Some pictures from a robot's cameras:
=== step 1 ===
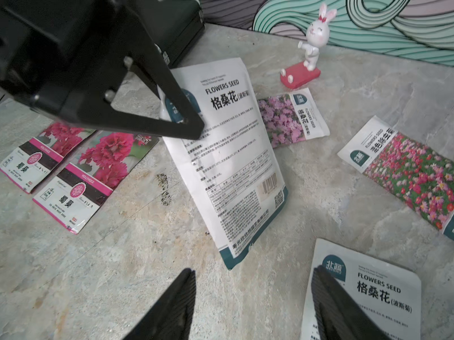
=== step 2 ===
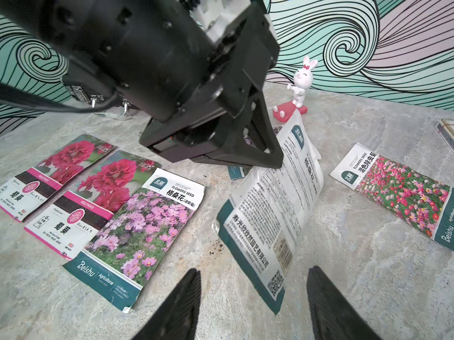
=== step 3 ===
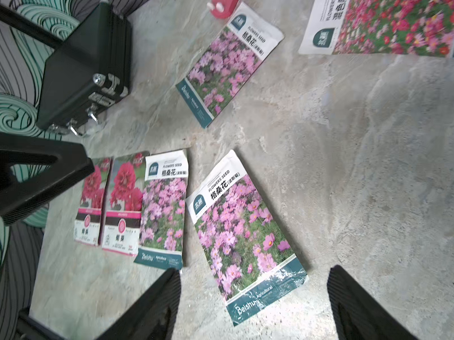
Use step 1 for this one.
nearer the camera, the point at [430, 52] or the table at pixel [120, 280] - The table at pixel [120, 280].
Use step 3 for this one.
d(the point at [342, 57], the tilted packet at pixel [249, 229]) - 22.7 centimeters.
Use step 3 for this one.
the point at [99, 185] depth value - 44.7 centimeters.
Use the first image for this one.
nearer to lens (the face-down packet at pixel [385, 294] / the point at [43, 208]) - The face-down packet at pixel [385, 294].
